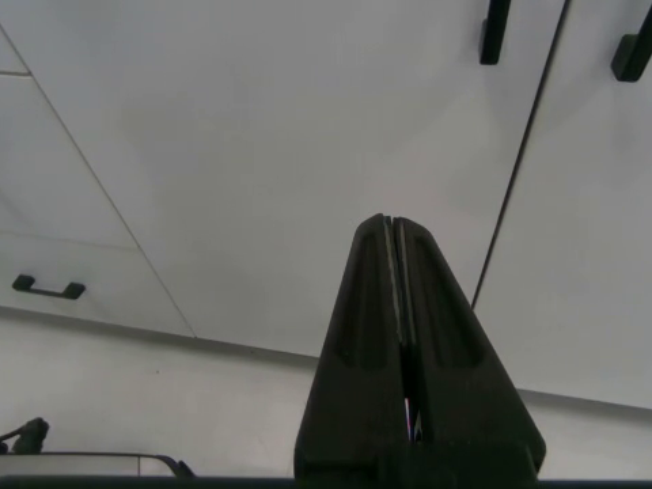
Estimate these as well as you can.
1. At what distance from the camera does the surface at x=151, y=116 appear? (Unit: centimetres) A rough figure will do.
38 cm.
2. Roughly how much farther back than the surface at x=478, y=235 is the surface at x=280, y=356? (Unit: centimetres) A rough figure will do.
37 cm.
3. Tell me how far into the scene the surface at x=146, y=353 sits, measured from the camera. (Unit: centimetres) A rough figure will do.
80 cm.
4. Roughly how much farther back than the surface at x=200, y=144 is the surface at x=228, y=352? (Unit: centimetres) A rough figure will do.
39 cm.
5. What's the z-distance of the surface at x=135, y=442 from the camera? (Unit: centimetres) A rough figure will do.
70 cm.
